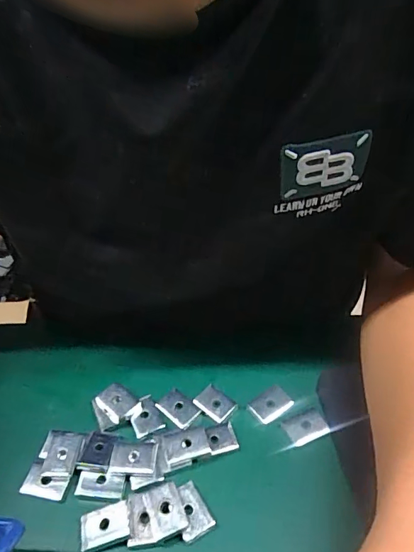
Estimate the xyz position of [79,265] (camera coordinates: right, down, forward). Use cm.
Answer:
(-7.8, -0.7, 26.0)

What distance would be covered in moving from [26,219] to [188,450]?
171mm

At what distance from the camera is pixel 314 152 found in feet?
0.676

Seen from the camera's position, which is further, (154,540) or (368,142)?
(154,540)

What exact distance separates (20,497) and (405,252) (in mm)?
280

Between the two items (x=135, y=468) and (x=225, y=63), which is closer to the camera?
(x=225, y=63)

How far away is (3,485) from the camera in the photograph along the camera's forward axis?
0.268m

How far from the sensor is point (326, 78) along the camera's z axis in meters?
0.188

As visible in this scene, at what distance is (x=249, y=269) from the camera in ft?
0.907

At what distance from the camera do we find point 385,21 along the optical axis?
171 mm

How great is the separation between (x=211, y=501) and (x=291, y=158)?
0.653 ft

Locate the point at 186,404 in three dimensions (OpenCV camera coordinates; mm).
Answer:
(-15, 91, 302)

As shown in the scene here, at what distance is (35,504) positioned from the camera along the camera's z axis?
0.255 metres

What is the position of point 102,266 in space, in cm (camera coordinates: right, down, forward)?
(-6.4, -0.6, 26.1)

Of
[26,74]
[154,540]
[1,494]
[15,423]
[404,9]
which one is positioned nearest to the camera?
[404,9]

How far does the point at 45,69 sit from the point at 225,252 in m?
0.132

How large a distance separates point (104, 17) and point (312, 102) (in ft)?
0.312

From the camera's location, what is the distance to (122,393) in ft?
0.998

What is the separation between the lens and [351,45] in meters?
0.177

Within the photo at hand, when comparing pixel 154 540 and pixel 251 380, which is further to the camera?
pixel 251 380

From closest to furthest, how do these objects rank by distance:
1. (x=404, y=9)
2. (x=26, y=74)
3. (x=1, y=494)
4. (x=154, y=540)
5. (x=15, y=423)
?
1. (x=404, y=9)
2. (x=26, y=74)
3. (x=154, y=540)
4. (x=1, y=494)
5. (x=15, y=423)

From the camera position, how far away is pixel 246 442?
0.284 metres
